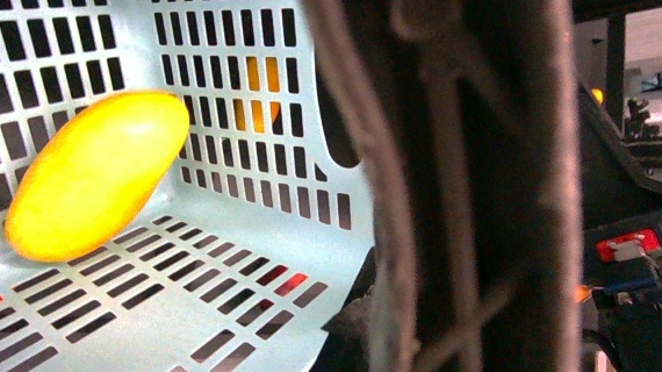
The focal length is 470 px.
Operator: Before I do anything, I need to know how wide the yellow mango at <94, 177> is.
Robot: About 6.7 cm.
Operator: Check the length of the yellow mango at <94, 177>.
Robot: About 12.3 cm.
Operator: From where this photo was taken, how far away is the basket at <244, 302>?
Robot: About 25.9 cm.
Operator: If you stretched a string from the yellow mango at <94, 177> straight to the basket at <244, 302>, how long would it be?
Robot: About 11.0 cm.
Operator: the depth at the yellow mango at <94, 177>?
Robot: About 26.0 cm.
